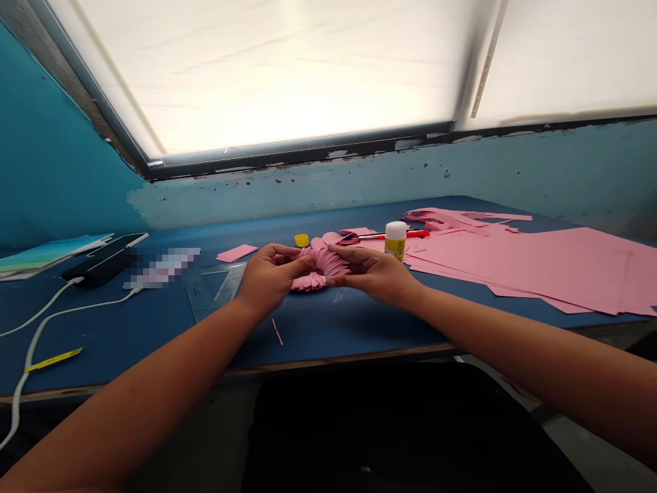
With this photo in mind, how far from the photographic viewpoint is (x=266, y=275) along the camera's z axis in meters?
0.24

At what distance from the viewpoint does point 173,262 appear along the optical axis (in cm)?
46.1

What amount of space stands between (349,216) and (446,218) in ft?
1.06

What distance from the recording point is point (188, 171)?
0.66m

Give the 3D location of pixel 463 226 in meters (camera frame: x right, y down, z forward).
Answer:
(0.298, -0.059, 0.495)

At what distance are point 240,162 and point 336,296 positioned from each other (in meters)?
0.63

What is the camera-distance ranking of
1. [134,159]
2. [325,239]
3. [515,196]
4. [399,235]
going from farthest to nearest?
[515,196] → [134,159] → [325,239] → [399,235]

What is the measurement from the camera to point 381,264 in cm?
24.9

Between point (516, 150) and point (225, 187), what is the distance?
97.8 cm

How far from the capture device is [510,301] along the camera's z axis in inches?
11.12

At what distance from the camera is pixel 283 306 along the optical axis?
305 millimetres

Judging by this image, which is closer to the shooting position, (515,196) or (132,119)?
(132,119)

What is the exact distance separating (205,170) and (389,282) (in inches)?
28.74

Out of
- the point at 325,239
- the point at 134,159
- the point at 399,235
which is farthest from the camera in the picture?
the point at 134,159

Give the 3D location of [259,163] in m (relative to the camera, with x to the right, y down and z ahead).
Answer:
(-0.219, -0.346, 0.665)

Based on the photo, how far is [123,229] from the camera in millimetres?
761

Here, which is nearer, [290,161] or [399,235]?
[399,235]

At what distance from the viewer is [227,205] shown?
0.74 metres

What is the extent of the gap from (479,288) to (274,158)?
679mm

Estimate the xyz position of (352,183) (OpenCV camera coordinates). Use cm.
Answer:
(8.0, -29.0, 74.7)

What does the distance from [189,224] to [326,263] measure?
740 mm

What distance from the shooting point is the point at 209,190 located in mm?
695

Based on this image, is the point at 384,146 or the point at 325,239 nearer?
the point at 325,239
